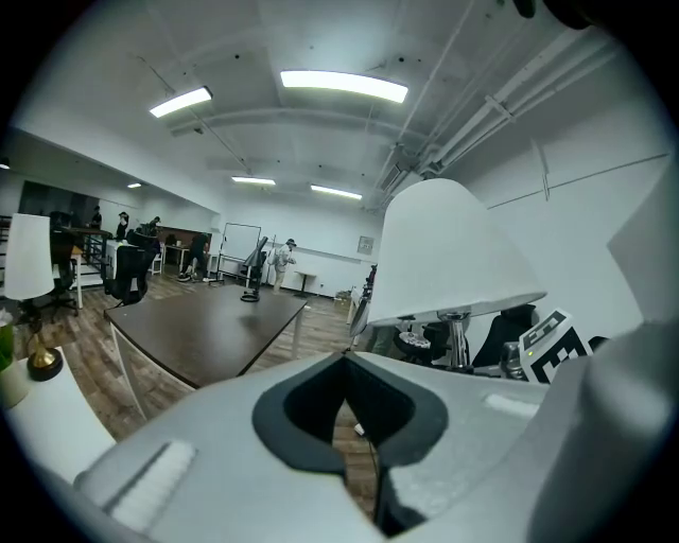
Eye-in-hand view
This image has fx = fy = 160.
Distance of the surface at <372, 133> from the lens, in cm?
200.2 cm
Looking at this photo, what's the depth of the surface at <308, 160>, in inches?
121.4 in
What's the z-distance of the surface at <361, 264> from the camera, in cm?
481.9 cm
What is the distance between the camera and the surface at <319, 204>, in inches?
176.6 in
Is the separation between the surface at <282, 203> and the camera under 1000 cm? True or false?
true
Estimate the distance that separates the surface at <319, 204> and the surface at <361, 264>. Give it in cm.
219.6 cm
